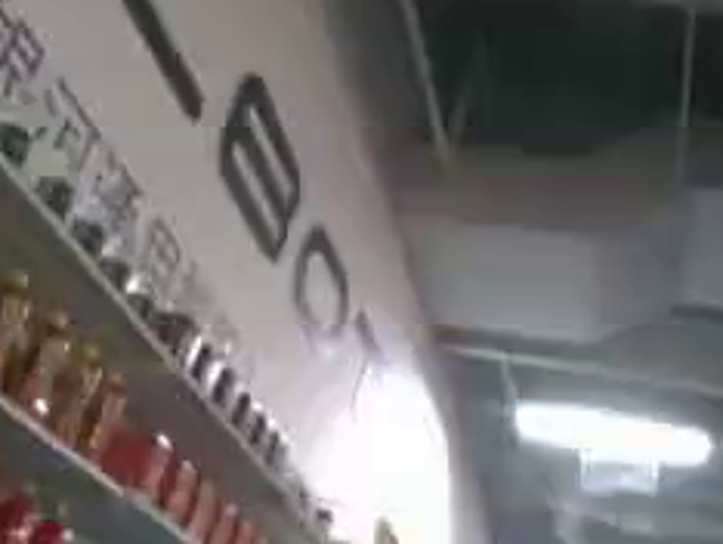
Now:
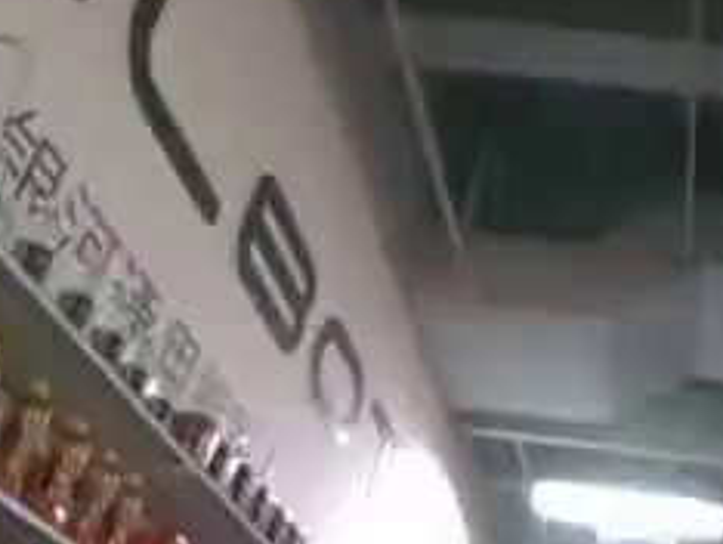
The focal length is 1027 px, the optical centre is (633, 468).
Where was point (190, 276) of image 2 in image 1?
[172, 174]
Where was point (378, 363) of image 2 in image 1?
[363, 274]
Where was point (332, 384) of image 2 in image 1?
[316, 294]
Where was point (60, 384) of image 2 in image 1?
[40, 275]
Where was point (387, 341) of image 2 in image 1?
[373, 253]
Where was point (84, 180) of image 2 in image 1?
[62, 69]
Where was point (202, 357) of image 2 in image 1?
[184, 257]
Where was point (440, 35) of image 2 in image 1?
out of view
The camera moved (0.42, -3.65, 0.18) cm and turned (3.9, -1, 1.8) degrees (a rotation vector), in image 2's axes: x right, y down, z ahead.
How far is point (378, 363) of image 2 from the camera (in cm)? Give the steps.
In image 1: (363, 274)
Lens distortion: small
Corrected for the turn = (363, 274) rotated by (-3.9, 1, -1.8) degrees = (380, 354)
Disparity in y = 354 − 363 = -9 px, too small to triangulate
Estimated depth ≈ 471.3 cm
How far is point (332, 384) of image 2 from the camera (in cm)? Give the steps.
In image 1: (316, 294)
Lens distortion: small
Corrected for the turn = (316, 294) rotated by (-3.9, 1, -1.8) degrees = (334, 375)
Disparity in y = 375 − 384 = -9 px, too small to triangulate
Estimated depth ≈ 414.6 cm
